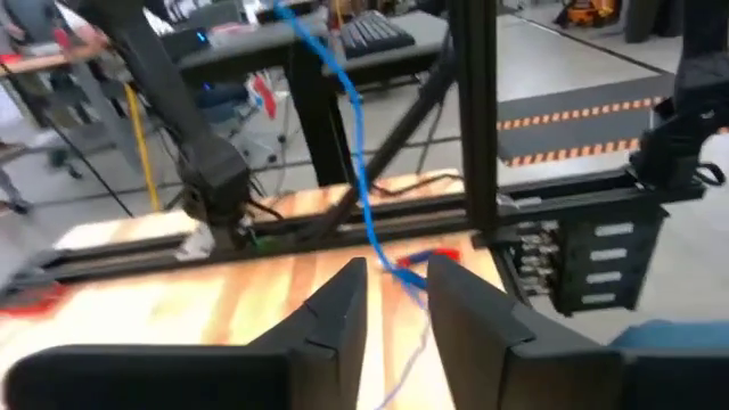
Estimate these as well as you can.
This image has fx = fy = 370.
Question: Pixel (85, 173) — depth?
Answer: 299.5 cm

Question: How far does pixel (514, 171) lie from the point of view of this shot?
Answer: 186.3 cm

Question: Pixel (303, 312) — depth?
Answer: 6.9 cm

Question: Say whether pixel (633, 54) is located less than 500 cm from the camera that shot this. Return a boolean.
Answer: True

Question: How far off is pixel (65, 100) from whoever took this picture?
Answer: 267.4 cm

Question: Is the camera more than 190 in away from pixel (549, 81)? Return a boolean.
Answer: False

